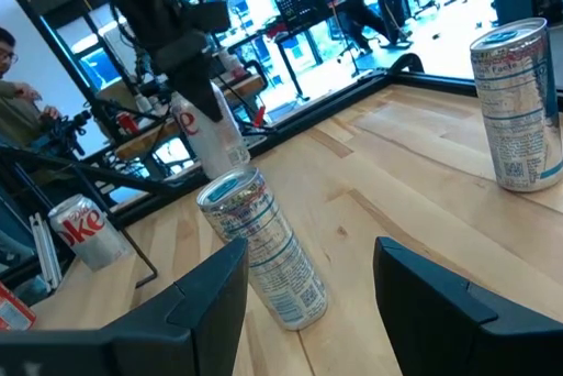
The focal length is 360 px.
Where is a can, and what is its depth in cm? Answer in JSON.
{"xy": [203, 126], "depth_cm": 43.7}
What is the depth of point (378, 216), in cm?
38.7
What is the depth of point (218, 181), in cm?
27.3
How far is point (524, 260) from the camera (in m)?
0.264
